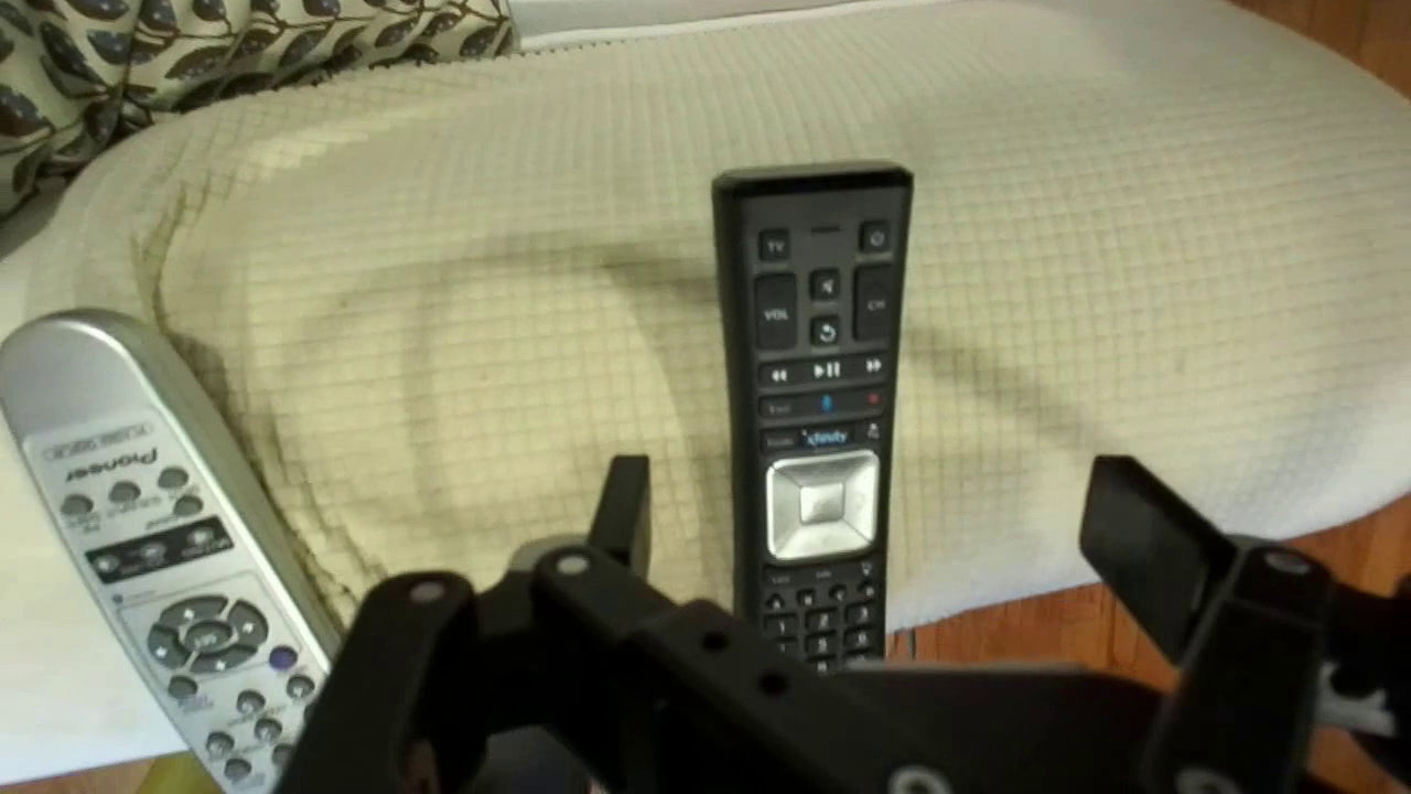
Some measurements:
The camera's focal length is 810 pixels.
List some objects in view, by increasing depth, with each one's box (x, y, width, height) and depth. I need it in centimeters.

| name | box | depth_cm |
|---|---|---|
| silver remote control | [0, 310, 341, 484] | 20.2 |
| black remote control | [713, 162, 200, 510] | 20.6 |
| leaf patterned fabric | [0, 0, 510, 218] | 27.2 |

